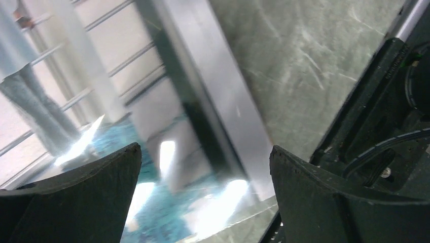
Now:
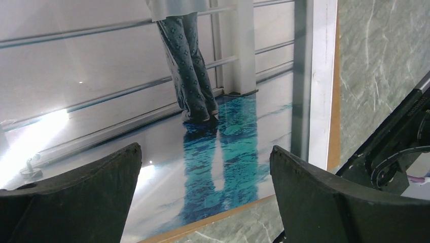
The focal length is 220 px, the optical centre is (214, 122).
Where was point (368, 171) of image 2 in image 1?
[351, 169]
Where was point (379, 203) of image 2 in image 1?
on the gripper
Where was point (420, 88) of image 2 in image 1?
[396, 35]
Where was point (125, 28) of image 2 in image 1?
out of view
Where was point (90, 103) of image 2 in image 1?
out of view
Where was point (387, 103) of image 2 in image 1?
[340, 72]
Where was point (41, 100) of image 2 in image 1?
out of view
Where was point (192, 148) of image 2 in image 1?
hidden
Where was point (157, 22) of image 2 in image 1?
out of view
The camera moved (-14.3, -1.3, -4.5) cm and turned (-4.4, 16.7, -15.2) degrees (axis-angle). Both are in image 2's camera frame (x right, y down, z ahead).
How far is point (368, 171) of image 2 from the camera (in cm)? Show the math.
In image 1: (351, 169)
Lens distortion: small
Without the rotation = (351, 169) rotated by (4.4, -16.7, 15.2) degrees = (261, 169)
Parallax in x = 261 - 368 = -107 px
Pixels from centre = 261 - 214 = 47 px
Depth = (focal length × move right - pixels from centre × move ahead) / parallax = (220 × (-14.3) - 47 × (-4.5)) / (-107) = (-3146 - (-211.5)) / (-107) = -2934.5 / (-107) = 27.4 cm
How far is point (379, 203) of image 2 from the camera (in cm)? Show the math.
In image 1: it moves with the camera, so can't triangulate
Estimated depth ≈ 5.2 cm
